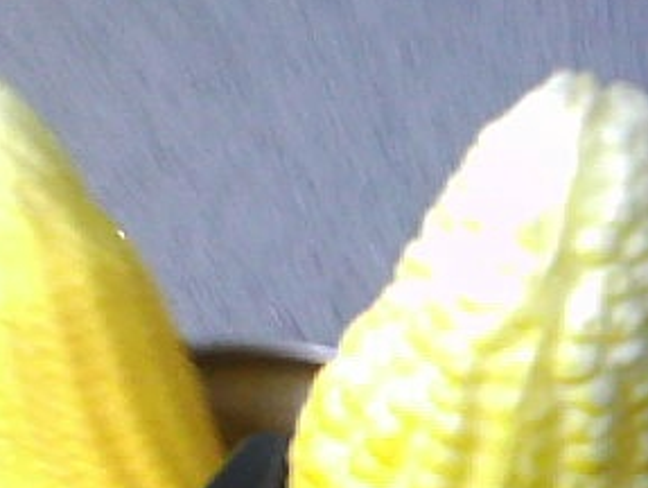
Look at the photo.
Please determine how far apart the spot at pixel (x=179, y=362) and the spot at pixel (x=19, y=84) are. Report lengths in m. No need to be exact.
I'd say 0.39 meters.
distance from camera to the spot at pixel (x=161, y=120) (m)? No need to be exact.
Its depth is about 0.50 meters.
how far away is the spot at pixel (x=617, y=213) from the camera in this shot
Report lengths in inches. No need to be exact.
The depth is 4 inches.
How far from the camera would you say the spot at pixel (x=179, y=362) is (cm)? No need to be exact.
19 centimeters, roughly.
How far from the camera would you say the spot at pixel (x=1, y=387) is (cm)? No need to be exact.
That's 17 centimeters.
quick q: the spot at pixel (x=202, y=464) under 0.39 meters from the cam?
yes
